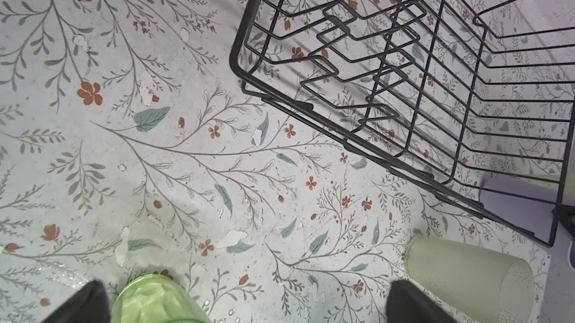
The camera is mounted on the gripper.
**Question:** Does the frosted tumbler seen at (477,279) sit on the left-hand side of the gripper in this picture? Answer in JSON.
**Answer:** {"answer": false}

**Question:** Determine the left-right offset of the dish rack seen at (415,30) from the fingertips. Use millimeters. Answer in JSON. Positive means left.
**Answer:** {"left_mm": -235}

**Question:** What's the along-axis gap between the gripper tips and the dish rack seen at (415,30)? Use millimeters. Answer in JSON.
**Answer:** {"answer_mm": 369}

**Question:** fingertips to the frosted tumbler seen at (477,279), forward component along the tool axis only? Use millimeters. Answer in JSON.
**Answer:** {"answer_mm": 156}

